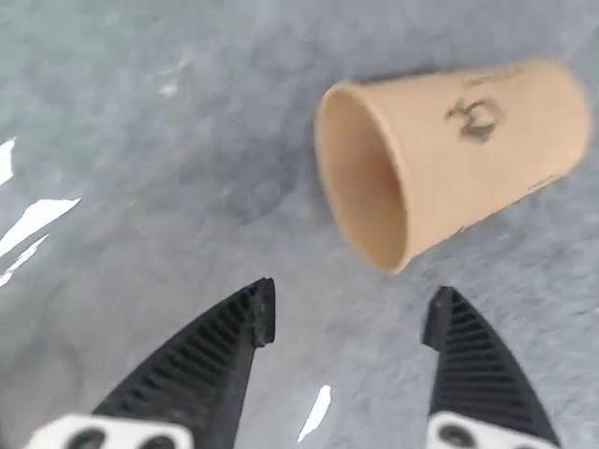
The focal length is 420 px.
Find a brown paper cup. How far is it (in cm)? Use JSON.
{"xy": [423, 154], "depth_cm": 13.2}
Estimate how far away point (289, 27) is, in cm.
18.4
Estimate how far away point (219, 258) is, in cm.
20.7
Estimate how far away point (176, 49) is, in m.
0.177
